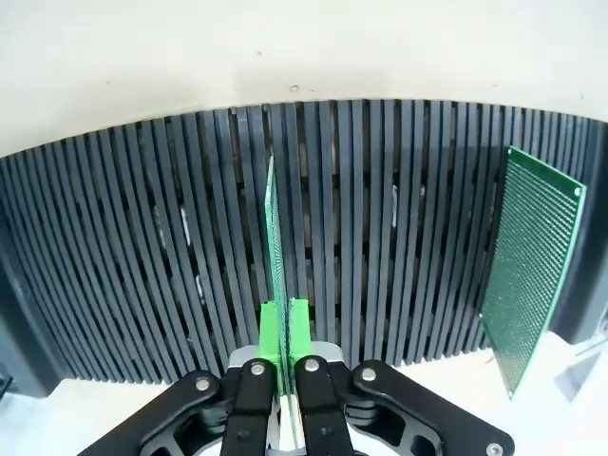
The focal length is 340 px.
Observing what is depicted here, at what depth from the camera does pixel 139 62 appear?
0.506 ft

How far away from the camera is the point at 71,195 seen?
159 mm

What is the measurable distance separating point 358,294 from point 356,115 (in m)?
0.100

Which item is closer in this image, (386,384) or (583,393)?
(386,384)

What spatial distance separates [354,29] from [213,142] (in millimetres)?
94

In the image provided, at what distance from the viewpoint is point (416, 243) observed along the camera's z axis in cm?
19.3

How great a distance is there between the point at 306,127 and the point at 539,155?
143 millimetres

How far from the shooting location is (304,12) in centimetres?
15.2

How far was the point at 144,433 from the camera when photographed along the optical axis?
0.074 meters

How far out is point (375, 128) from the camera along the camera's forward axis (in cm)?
16.0

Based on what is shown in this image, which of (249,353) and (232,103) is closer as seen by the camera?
(249,353)

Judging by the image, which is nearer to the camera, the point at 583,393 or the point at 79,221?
the point at 79,221

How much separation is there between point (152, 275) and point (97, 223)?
43 millimetres

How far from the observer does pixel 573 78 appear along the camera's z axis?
171 mm

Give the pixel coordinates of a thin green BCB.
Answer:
(274,238)

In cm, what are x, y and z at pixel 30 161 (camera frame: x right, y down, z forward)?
(-15.5, -4.2, 14.7)

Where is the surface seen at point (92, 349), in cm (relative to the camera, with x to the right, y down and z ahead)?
(-15.2, 8.0, 20.5)

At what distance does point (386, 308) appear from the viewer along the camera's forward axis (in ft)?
0.687
